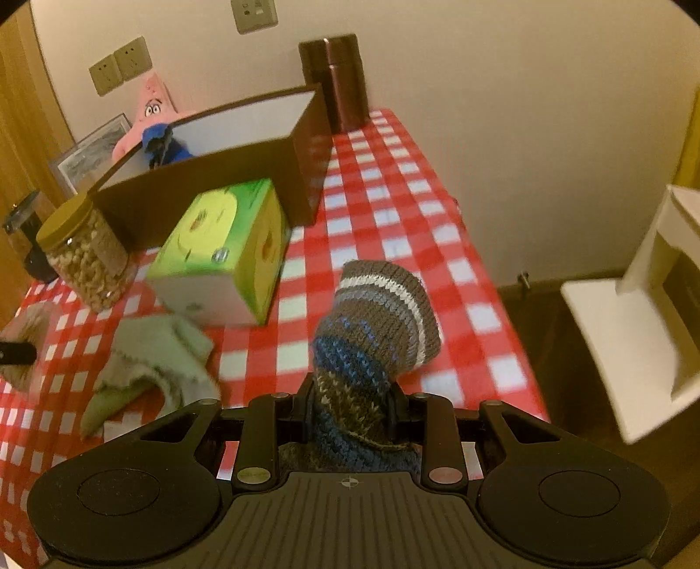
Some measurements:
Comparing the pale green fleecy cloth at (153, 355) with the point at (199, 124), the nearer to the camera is the pale green fleecy cloth at (153, 355).
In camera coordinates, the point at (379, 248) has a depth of 34.3 cm.
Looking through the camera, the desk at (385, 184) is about 42.3 cm away.
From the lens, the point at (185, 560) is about 3.3 cm away.
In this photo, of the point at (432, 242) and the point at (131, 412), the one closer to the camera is the point at (131, 412).
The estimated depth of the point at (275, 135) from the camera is 52.2 cm.
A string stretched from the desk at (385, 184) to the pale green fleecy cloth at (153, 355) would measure 34.8 cm.
